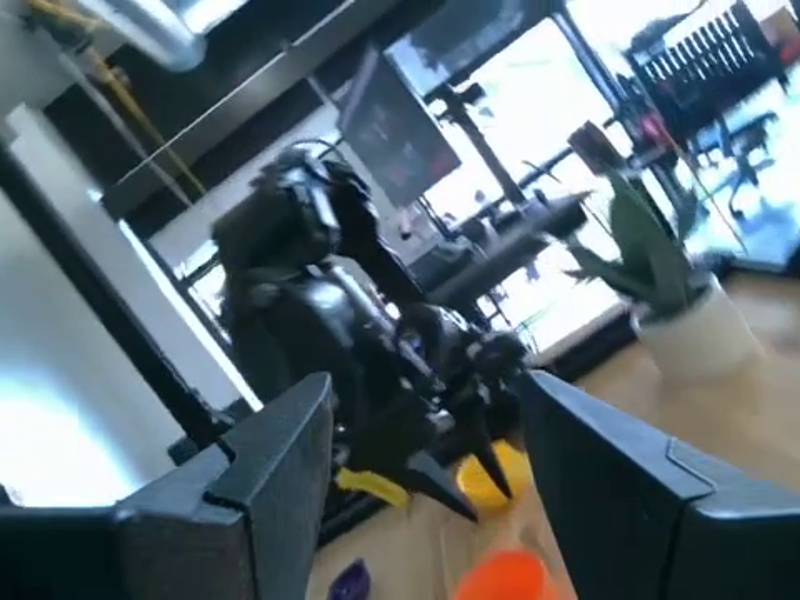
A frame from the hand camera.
Measured from the fingertips, the orange cup at x=510, y=575 is 37 cm away.
